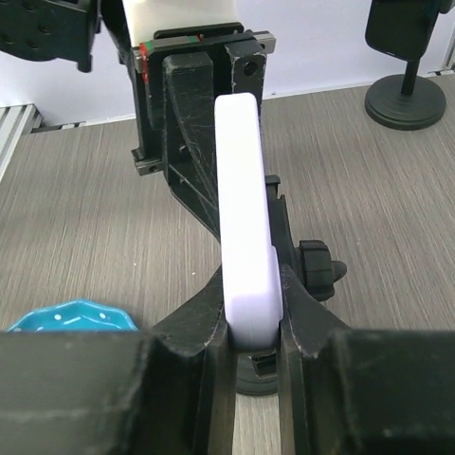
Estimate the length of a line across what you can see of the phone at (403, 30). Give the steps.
Actual size ≈ 7.3 cm
Edge pixels: (366, 30), (431, 30)
Apparent size = 431 - 366 = 65 px
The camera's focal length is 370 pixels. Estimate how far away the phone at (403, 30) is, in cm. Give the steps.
Distance from the camera = focal length * actual size / apparent size = 370 * 7.3 / 65 = 41.6 cm
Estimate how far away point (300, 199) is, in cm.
45.9
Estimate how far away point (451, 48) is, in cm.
60.6
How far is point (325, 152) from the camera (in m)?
0.50
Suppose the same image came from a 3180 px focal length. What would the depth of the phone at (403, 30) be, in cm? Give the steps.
Distance from the camera = focal length * actual size / apparent size = 3180 * 7.3 / 65 = 357.1 cm
